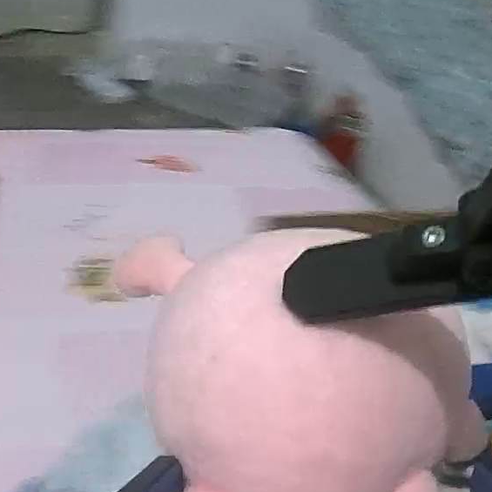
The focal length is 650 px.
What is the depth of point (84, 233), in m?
0.536
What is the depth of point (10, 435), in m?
0.364
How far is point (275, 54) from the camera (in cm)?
203.9
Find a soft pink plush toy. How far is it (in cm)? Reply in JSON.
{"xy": [301, 432], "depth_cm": 14.1}
